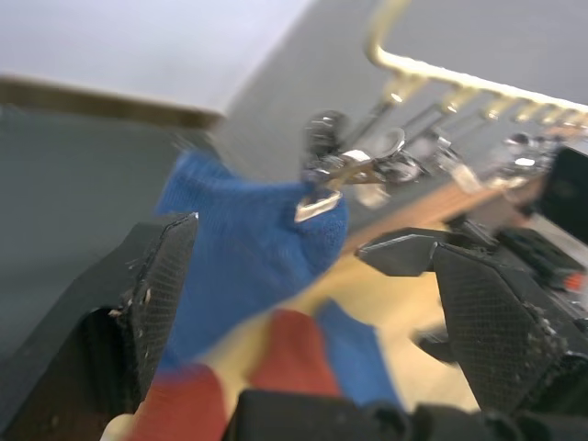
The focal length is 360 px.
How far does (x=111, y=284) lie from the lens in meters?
0.065

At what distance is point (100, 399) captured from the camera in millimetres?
65

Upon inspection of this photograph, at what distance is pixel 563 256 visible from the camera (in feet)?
0.593

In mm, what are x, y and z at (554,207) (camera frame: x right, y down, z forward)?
(125, -6, 170)

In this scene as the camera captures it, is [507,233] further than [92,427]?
Yes

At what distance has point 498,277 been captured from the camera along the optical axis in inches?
3.09

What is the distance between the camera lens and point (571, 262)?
0.178m

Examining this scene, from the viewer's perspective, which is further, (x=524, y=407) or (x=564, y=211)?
(x=564, y=211)

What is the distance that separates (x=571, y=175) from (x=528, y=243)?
4.2 centimetres

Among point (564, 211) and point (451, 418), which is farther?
point (564, 211)

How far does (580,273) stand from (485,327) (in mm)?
136

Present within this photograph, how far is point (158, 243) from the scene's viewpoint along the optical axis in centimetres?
7.4

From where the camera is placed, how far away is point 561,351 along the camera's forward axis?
0.199 feet

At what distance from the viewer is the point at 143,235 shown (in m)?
0.078

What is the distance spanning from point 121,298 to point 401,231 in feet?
0.460

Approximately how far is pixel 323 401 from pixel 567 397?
4.8 cm

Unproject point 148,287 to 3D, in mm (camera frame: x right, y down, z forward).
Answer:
(-28, 13, 69)
